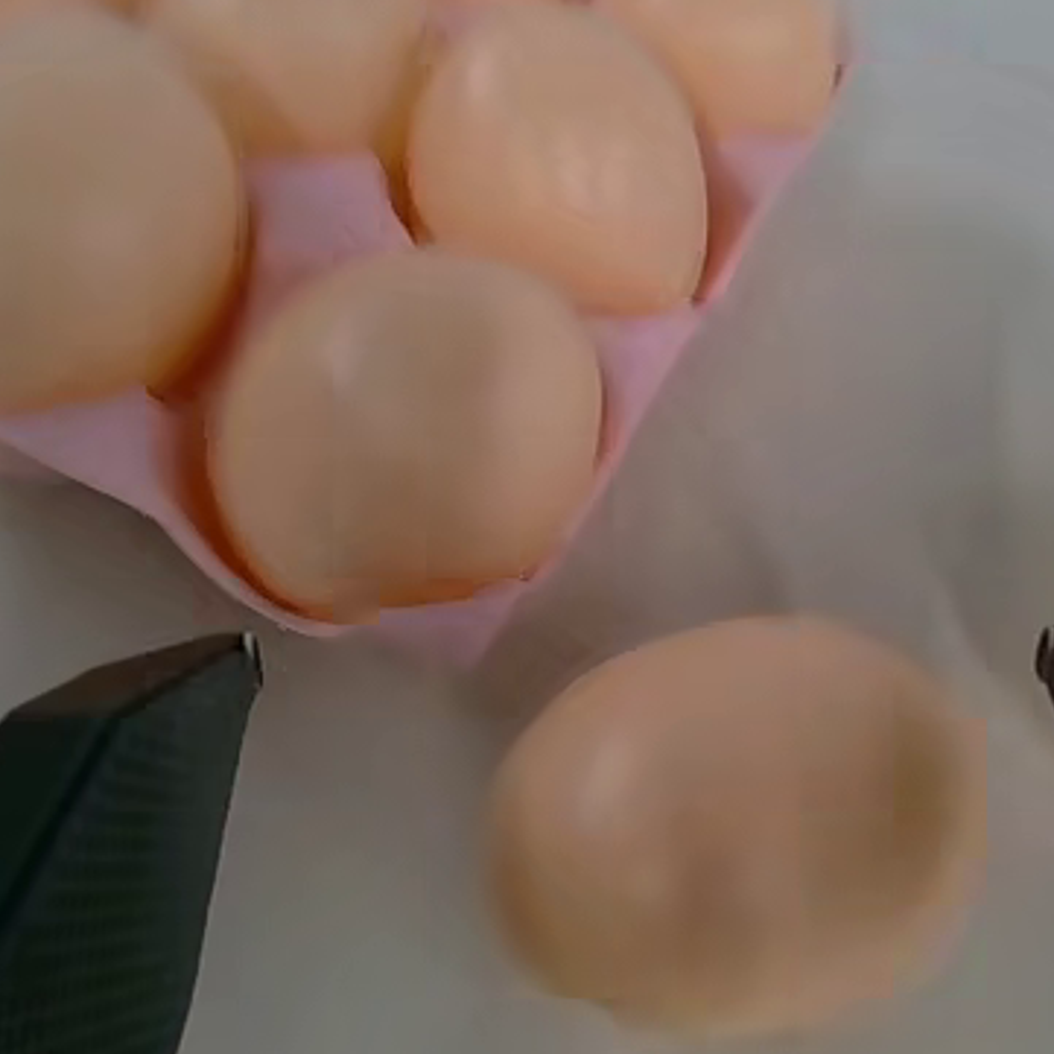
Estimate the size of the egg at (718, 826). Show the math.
Real span ≈ 4.6 cm
Edge pixels: (491, 826), (982, 826)
Span in the image = 982 - 491 = 491 px
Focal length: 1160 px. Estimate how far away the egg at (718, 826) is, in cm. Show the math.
Distance = focal length · real span / span in the image = 1160 · 4.6 / 491 = 10.9 cm
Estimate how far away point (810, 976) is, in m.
0.10
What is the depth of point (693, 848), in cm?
9.8
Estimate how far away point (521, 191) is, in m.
0.14
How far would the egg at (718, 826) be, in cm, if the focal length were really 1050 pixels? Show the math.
Distance = focal length · real span / span in the image = 1050 · 4.6 / 491 = 9.8 cm
